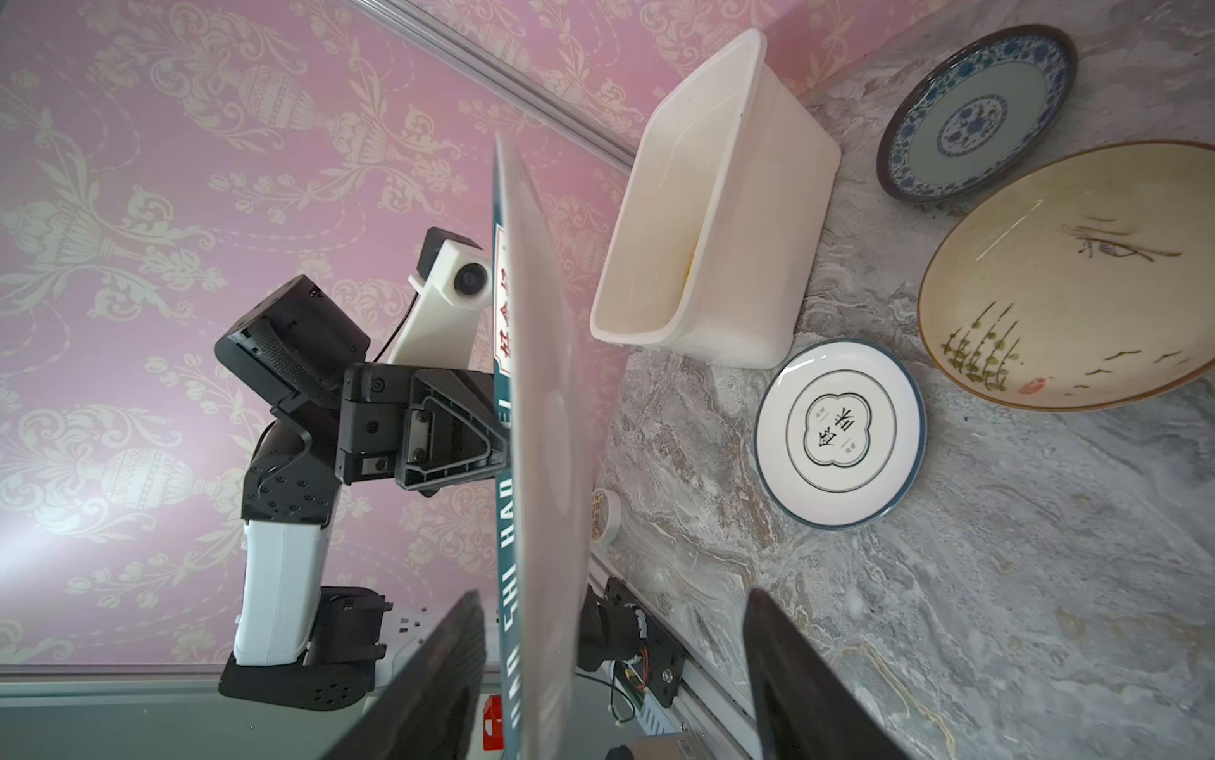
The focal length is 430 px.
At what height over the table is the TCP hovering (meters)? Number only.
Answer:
0.356
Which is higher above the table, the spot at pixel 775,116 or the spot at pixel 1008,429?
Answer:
spot at pixel 775,116
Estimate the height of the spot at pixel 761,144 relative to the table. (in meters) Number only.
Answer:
0.135
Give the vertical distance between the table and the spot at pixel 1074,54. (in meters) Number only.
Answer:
0.017
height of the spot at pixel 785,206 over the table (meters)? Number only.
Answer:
0.074
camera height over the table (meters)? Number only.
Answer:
0.413
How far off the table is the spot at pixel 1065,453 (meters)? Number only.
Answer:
0.000
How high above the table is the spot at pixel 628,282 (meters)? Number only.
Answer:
0.137
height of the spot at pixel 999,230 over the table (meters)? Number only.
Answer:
0.020
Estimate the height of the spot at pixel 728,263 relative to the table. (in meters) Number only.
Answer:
0.136
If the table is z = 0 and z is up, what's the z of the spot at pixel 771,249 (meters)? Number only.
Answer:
0.079
